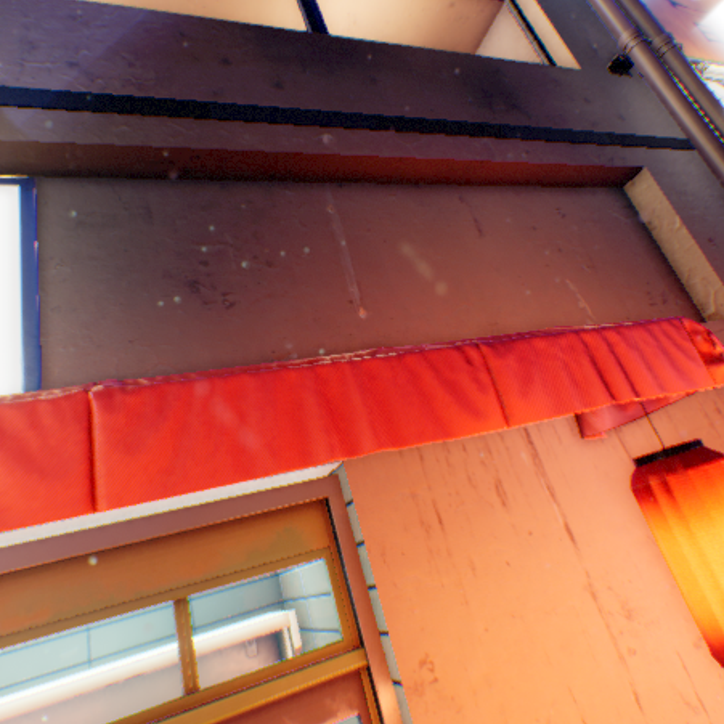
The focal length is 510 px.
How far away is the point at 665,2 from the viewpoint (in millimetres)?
6562

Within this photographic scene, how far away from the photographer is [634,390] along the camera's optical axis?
215 cm

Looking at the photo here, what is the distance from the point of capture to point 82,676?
2.98 metres

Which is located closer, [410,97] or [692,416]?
[692,416]

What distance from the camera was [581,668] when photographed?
2.62m

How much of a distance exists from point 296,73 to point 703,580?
4.00 metres

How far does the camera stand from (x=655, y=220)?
4.88m

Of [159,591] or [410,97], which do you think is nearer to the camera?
[159,591]

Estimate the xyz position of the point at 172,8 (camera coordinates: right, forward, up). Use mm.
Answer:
(-1988, 5056, 3706)

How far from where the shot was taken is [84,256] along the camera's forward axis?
114 inches

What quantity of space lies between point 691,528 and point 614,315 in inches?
89.1

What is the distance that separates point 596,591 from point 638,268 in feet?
9.84

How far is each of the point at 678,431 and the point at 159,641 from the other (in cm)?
384

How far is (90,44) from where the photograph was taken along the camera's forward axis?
3210 millimetres

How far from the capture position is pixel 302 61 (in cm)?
388

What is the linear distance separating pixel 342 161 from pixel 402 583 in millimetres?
2764

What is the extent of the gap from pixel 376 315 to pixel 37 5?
10.1ft

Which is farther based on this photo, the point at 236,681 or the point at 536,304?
the point at 536,304

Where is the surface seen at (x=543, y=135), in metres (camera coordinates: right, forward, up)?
(1.62, 4.57, 2.05)

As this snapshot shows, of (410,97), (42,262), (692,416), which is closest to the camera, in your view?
(42,262)

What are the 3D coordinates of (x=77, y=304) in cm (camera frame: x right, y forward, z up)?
(-158, 276, 33)

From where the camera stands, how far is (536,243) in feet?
14.2

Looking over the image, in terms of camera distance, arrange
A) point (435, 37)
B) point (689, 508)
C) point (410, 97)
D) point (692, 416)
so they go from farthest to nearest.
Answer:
point (435, 37)
point (410, 97)
point (692, 416)
point (689, 508)
